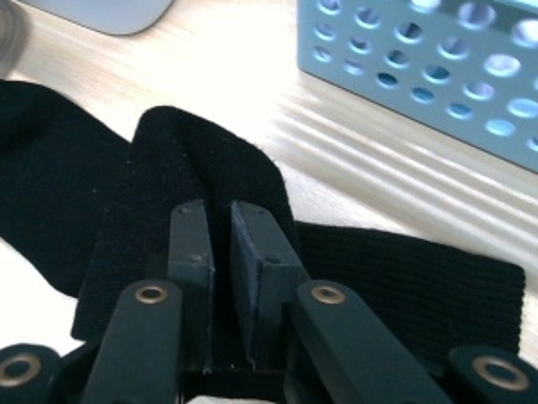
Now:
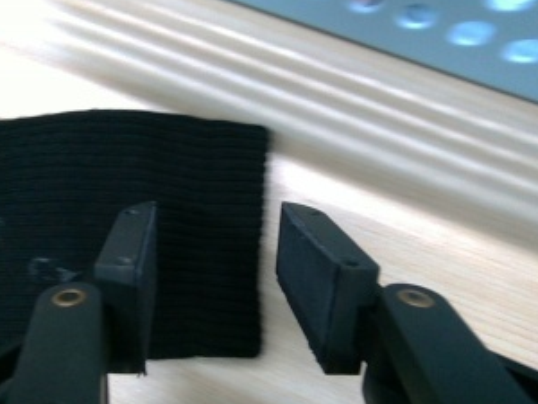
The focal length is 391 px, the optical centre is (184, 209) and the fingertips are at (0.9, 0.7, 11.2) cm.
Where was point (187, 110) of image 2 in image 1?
[448, 240]
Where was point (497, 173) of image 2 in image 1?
out of view
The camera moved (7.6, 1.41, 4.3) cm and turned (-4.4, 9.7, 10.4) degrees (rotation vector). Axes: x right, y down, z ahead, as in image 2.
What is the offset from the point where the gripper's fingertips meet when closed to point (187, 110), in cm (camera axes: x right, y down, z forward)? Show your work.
Match in image 1: (448, 240)
Lens distortion: small
Without the rotation = (448, 240) rotated by (4.4, -9.7, -10.4) degrees = (360, 170)
Parallax in x = 360 - 187 = 173 px
Pixels from centre = 360 - 184 = 176 px
Depth = (focal length * move right - pixels from centre * move ahead) / parallax = (391 * 7.6 - 176 * 4.3) / 173 = (2971.6 - 756.8) / 173 = 2214.8 / 173 = 12.8 cm
Right of the camera = (x - centre x) * depth / focal length = (187 - 184) * 12.8 / 391 = 0.1 cm
Down from the camera = (y - centre y) * depth / focal length = (110 - 209) * 12.8 / 391 = -3.2 cm
From the fingertips = (right, down, depth) - fingertips = (0.1, -3.2, 12.8) - (0.9, 0.7, 11.2) = (-0.8, -3.9, 1.6) cm
If I closed now, would that point be between the fingertips? no
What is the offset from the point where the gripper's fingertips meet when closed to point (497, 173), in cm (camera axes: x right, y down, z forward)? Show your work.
Match in image 1: out of view, so can't triangulate
Depth ≈ 12.3 cm
Right of the camera ≈ 10.0 cm
Down from the camera ≈ -1.1 cm
From the fingertips = (right, down, depth) - fingertips = (10.0, -1.1, 12.3) - (0.9, 0.7, 11.2) = (9.1, -1.8, 1.1) cm
If I closed now, would that point be between the fingertips? no
